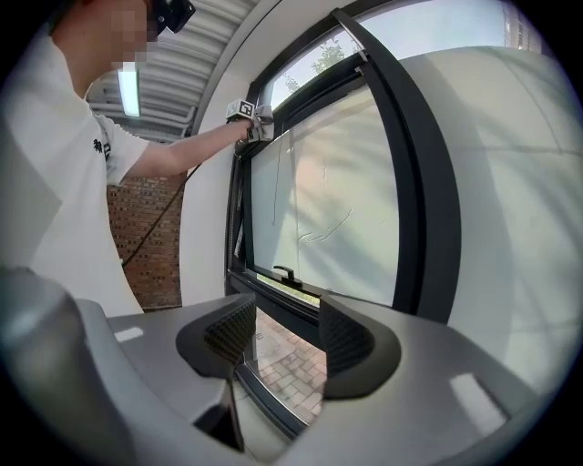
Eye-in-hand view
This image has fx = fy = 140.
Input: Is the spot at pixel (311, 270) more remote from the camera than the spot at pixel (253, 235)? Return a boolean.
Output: False
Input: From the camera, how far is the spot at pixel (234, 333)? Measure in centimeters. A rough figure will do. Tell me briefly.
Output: About 7 cm.
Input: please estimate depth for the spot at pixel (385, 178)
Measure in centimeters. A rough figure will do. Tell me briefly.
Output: 31 cm, roughly.
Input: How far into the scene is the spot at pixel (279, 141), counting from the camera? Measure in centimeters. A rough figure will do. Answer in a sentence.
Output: The depth is 63 cm.
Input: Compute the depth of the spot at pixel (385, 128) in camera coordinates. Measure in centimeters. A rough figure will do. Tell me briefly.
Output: Around 21 cm.
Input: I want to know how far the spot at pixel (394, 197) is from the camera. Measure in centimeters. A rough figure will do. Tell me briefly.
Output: 30 cm or so.
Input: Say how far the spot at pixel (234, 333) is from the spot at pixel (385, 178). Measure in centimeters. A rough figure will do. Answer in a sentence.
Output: They're about 43 cm apart.
